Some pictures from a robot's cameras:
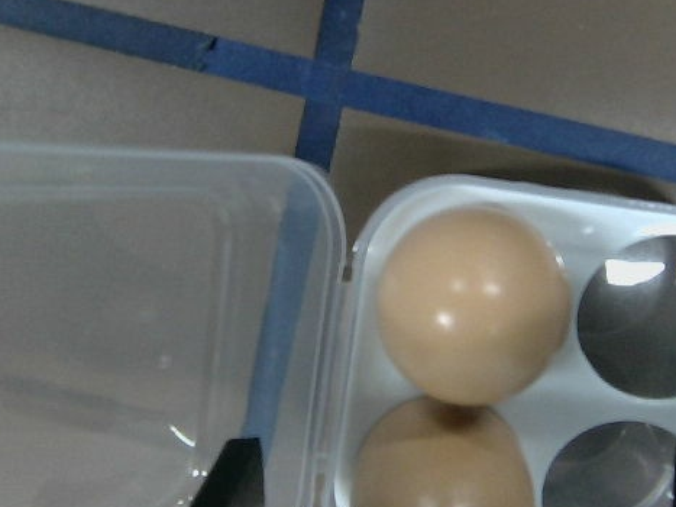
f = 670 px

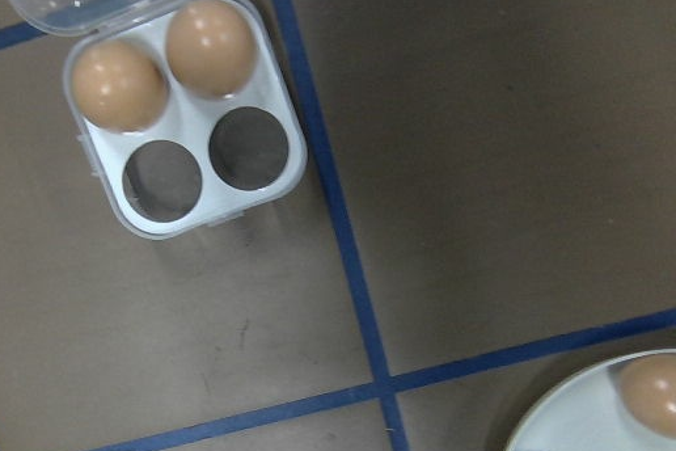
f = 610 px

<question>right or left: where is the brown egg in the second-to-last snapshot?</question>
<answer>right</answer>
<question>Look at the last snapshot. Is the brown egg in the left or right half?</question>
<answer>left</answer>
